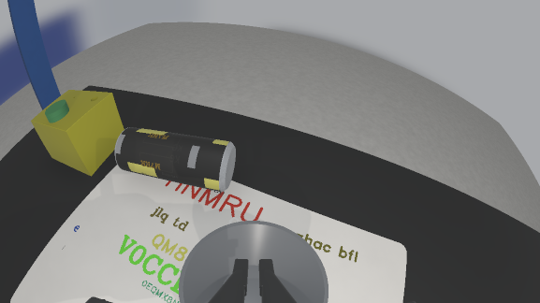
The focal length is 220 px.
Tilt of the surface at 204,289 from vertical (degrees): 41
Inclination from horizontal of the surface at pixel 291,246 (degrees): 49
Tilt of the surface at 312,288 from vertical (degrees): 41
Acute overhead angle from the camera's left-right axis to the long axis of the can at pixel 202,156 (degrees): 7
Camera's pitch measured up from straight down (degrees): 48
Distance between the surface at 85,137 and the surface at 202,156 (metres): 0.159
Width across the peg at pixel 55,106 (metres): 0.034
